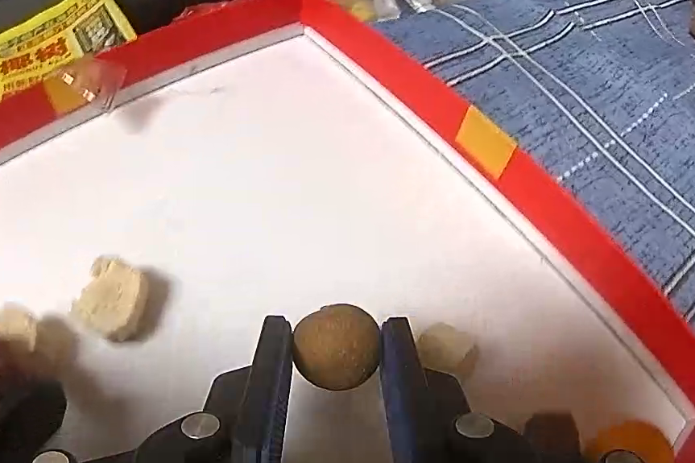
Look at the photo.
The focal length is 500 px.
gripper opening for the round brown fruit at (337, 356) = 2.0 cm
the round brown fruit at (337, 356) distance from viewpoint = 10.7 cm
